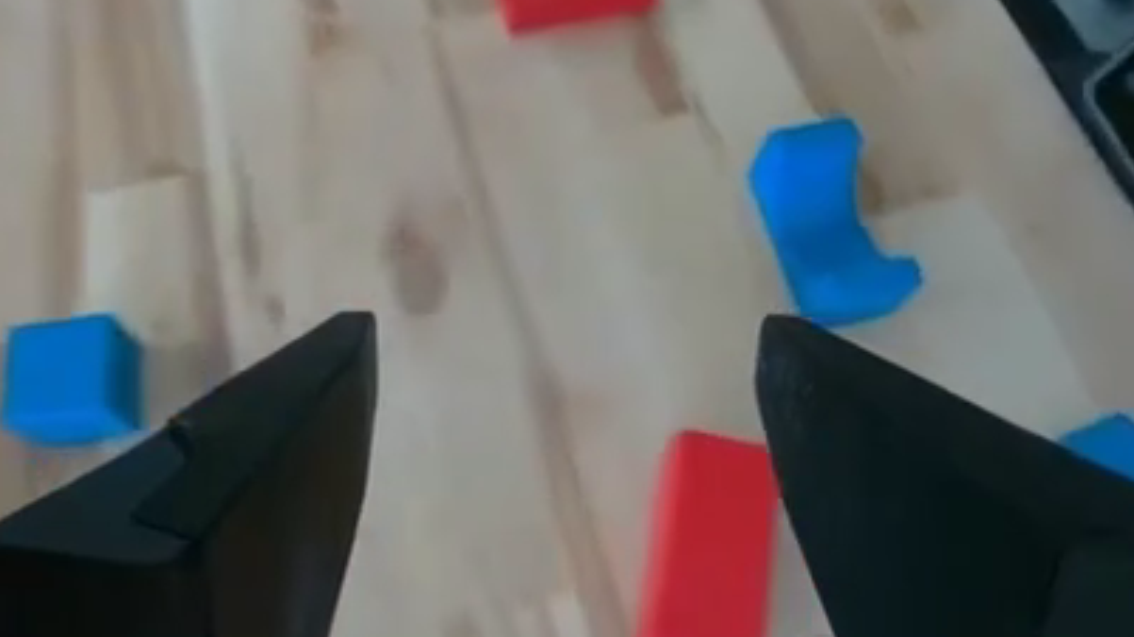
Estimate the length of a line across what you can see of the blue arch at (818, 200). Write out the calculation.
Real span ≈ 6.8 cm
Edge pixels: (784, 124), (871, 318)
Span in pixels = √((871 - 784)² + (318 - 124)²) = 213 px
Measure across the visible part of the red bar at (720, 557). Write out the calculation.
Real span ≈ 3.2 cm
Edge pixels: (649, 548), (769, 564)
Span in pixels = √((769 - 649)² + (564 - 548)²) = 121 px
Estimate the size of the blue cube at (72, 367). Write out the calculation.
Real span ≈ 3.9 cm
Edge pixels: (72, 318), (72, 445)
Span in pixels = 445 - 318 = 127 px
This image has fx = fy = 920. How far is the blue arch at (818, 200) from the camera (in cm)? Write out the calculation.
Distance = focal length × real span / span in pixels = 920 × 6.8 / 213 = 29.4 cm
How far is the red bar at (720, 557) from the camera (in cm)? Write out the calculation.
Distance = focal length × real span / span in pixels = 920 × 3.2 / 121 = 24.3 cm
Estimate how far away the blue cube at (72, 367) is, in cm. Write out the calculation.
Distance = focal length × real span / span in pixels = 920 × 3.9 / 127 = 28.3 cm
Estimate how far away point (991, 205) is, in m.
0.321
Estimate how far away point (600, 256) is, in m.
0.313
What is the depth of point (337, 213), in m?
0.320
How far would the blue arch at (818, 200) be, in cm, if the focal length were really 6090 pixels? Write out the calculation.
Distance = focal length × real span / span in pixels = 6090 × 6.8 / 213 = 194.4 cm
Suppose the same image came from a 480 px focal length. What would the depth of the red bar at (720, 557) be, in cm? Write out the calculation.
Distance = focal length × real span / span in pixels = 480 × 3.2 / 121 = 12.7 cm
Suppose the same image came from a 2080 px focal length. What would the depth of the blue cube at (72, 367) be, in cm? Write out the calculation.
Distance = focal length × real span / span in pixels = 2080 × 3.9 / 127 = 63.9 cm
